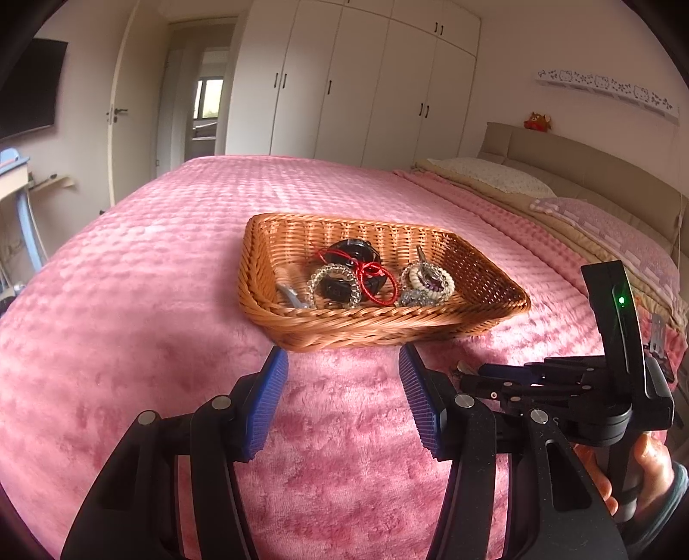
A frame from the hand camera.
Q: what is distance of the point at (265, 300) to the camera
Measure in mm. Tell me briefly.
A: Its depth is about 162 mm.
Q: Relative to the camera, is the point at (483, 247) nearer than the point at (559, 209)? (yes/no)
A: Yes
Q: Figure out the depth difference between the point at (178, 119) and the closer point at (131, 375)
Measure in mm. Tell me briefly.
A: About 2444 mm further away.
Q: Give the depth of the point at (278, 201) relative to the camera. Measure in mm. Tell me briefly.
A: Roughly 546 mm.
